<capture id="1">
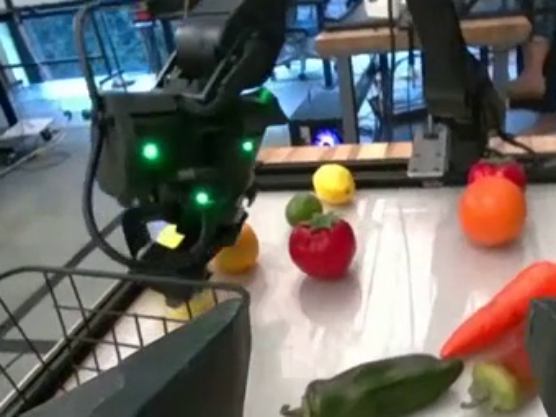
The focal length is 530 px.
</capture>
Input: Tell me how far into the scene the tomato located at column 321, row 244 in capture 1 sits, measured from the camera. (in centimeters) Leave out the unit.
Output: 53.3
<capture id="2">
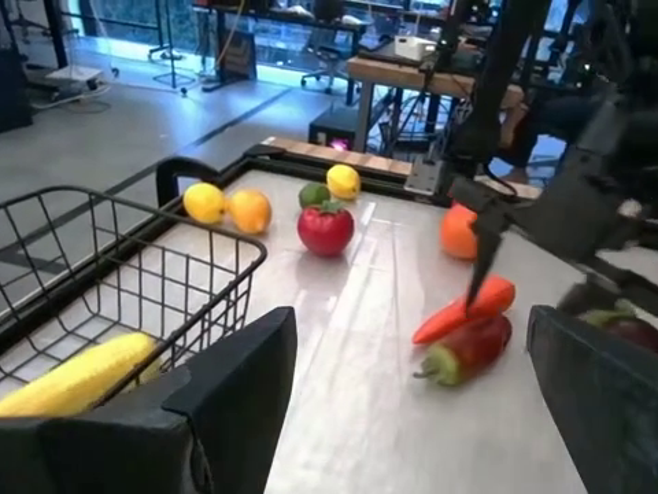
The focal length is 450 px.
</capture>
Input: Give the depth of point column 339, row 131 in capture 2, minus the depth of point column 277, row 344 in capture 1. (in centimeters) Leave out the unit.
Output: 174.6
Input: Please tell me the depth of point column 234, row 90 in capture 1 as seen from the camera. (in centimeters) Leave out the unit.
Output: 39.8
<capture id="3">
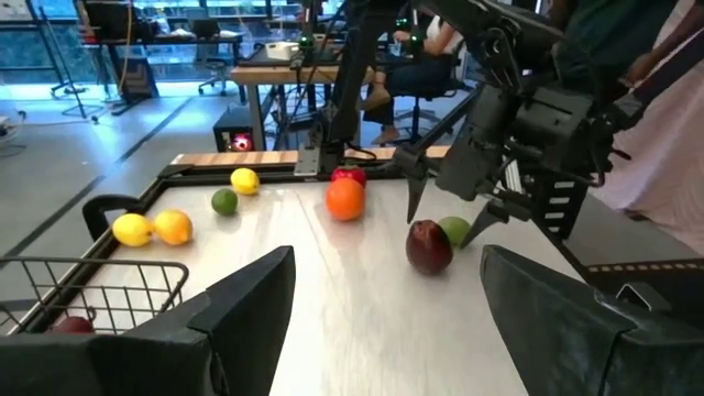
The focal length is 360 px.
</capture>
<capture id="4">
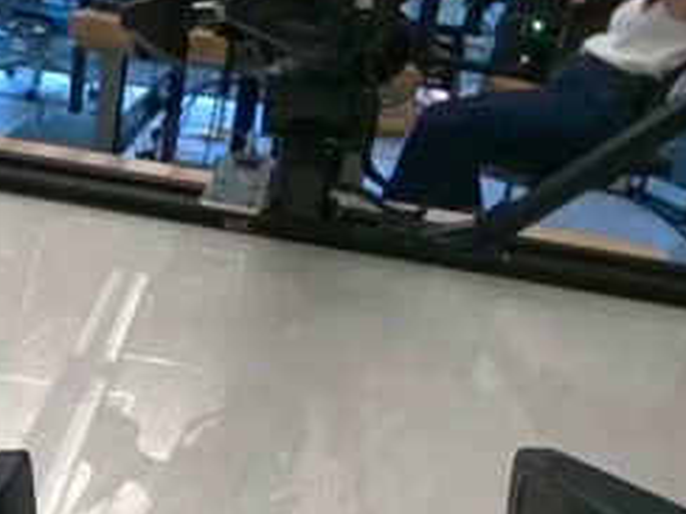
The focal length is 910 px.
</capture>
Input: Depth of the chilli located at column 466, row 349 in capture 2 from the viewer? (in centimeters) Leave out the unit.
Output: 40.1
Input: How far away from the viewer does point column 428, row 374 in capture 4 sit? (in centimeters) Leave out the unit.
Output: 57.0
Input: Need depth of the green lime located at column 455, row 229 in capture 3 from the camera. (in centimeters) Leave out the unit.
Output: 56.6
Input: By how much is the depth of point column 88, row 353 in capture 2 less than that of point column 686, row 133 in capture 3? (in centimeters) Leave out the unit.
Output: 162.7
